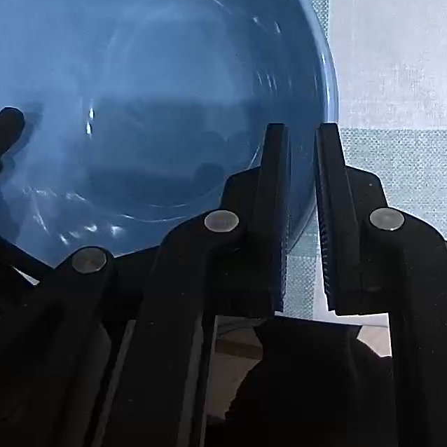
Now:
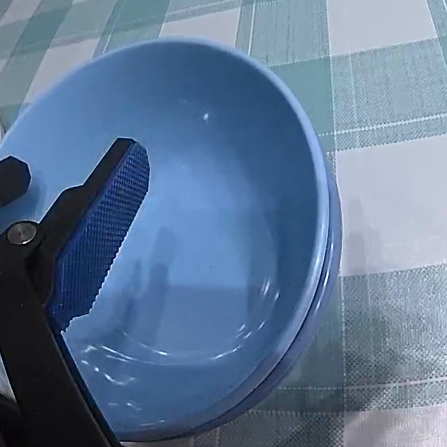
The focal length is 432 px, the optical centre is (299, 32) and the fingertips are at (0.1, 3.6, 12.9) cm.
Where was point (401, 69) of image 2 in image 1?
out of view
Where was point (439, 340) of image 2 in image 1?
[406, 203]
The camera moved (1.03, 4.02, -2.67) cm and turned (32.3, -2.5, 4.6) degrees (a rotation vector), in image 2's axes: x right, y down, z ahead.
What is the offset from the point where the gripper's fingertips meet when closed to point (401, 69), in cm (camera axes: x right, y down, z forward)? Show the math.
Match in image 1: out of view, so can't triangulate
Estimated depth: about 28.0 cm
Right of the camera = (x - centre x) * depth / focal length = (401 - 299) * 28.0 / 432 = 6.6 cm
Down from the camera = (y - centre y) * depth / focal length = (69 - 32) * 28.0 / 432 = 2.4 cm
Offset = (right, down, depth) - fingertips = (6.6, 2.4, 28.0) - (0.1, 3.6, 12.9) = (6.5, -1.2, 15.1) cm
Between the fingers? no
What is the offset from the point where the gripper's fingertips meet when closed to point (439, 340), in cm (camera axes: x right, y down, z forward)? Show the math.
Match in image 1: (406, 203)
Lens distortion: too large to triangulate
Estimated depth: about 15.7 cm
Right of the camera: about 6.6 cm
Down from the camera: about 14.5 cm
Offset = (right, down, depth) - fingertips = (6.6, 14.5, 15.7) - (0.1, 3.6, 12.9) = (6.5, 10.9, 2.8) cm
Between the fingers? no
